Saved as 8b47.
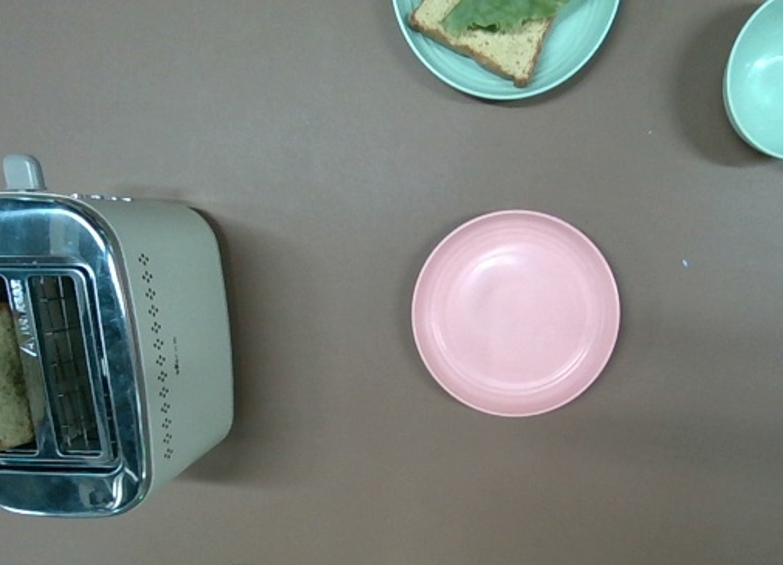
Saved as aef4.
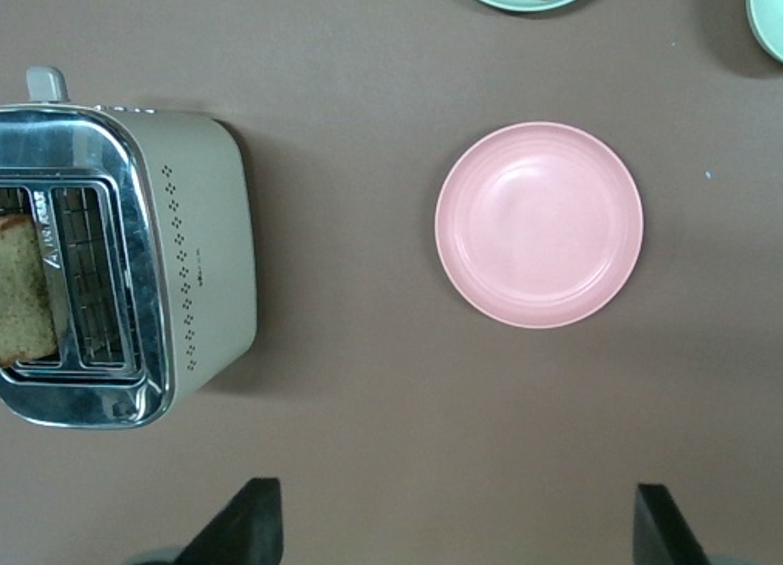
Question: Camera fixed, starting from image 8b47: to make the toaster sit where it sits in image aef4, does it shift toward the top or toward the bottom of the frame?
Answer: Toward the top

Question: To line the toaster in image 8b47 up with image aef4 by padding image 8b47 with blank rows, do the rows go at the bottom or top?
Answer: Bottom

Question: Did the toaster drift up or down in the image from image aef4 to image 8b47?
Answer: Down

